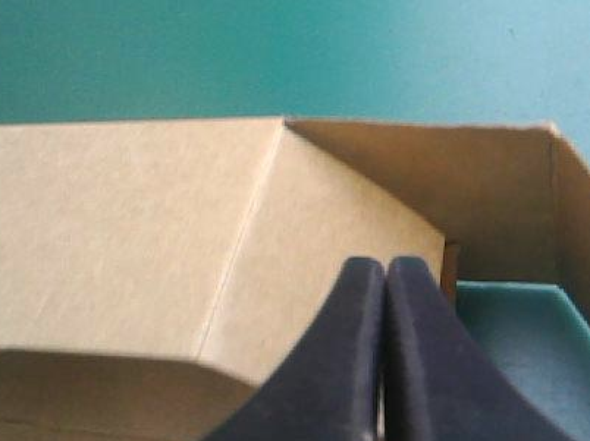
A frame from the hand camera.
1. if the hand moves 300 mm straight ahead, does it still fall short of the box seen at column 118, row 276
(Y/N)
N
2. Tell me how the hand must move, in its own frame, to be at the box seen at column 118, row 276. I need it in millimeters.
left 99 mm, then down 80 mm, then forward 134 mm
